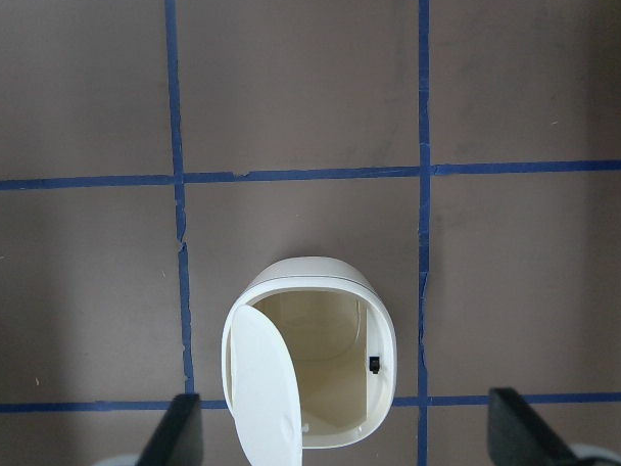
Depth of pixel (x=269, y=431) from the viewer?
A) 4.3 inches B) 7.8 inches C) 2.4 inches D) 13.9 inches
D) 13.9 inches
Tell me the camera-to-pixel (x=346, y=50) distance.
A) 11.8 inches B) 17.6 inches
B) 17.6 inches
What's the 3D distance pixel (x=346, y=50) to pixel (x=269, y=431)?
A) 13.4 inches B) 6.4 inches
A) 13.4 inches
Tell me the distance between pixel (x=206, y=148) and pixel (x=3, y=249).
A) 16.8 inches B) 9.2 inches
B) 9.2 inches
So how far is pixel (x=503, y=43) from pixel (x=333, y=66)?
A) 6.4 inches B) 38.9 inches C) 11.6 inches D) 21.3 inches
A) 6.4 inches
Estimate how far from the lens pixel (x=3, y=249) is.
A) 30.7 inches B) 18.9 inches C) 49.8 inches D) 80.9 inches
B) 18.9 inches
